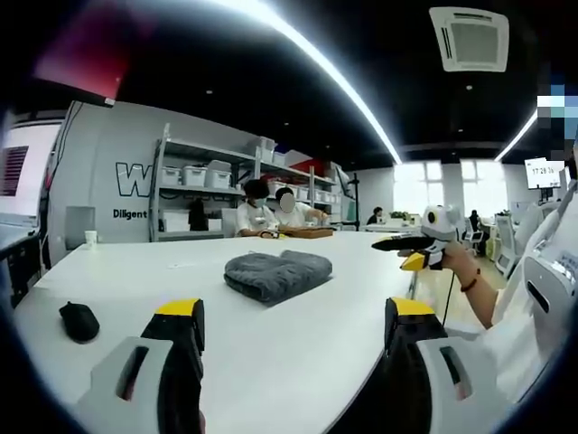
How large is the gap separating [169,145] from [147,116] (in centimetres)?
86.1

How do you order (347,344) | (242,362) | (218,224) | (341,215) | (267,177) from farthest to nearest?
(341,215) > (267,177) > (218,224) > (347,344) > (242,362)

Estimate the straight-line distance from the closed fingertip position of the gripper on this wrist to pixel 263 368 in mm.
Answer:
126

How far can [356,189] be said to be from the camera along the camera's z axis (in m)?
2.361

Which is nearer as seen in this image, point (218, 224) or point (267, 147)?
point (218, 224)

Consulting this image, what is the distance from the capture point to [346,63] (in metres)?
1.852

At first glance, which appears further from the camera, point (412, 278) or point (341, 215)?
point (341, 215)

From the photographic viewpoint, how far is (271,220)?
6.647ft

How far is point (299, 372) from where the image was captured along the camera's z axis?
6.10 inches

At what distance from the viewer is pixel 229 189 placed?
249.4cm

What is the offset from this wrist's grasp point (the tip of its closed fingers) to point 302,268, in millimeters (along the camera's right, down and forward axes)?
(25, 67, 295)

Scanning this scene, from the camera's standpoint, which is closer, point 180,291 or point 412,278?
point 180,291

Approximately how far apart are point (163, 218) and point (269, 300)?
2.321 m

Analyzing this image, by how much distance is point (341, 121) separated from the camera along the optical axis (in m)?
3.408

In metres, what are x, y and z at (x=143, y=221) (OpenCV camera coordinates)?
(-2.076, 0.074, 2.070)

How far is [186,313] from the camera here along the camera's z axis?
0.268ft

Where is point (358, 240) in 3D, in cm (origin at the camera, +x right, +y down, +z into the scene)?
(48.4, 17.0, 132.6)

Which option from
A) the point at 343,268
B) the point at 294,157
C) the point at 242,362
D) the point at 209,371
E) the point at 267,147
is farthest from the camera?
the point at 294,157

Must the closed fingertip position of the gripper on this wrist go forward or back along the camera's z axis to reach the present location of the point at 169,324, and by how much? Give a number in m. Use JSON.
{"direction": "back", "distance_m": 0.057}

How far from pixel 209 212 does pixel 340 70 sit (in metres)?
2.786

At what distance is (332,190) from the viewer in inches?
208.72

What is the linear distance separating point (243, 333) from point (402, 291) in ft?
1.141

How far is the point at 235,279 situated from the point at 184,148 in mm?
2421

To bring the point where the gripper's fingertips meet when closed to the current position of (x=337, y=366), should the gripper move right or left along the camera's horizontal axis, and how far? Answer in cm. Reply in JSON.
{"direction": "right", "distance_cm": 5.3}

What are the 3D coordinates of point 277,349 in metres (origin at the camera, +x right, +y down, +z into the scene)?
(-0.018, 0.167, 0.199)

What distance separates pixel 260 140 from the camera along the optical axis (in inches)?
119.24

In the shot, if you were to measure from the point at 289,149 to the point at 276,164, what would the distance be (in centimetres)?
151.5
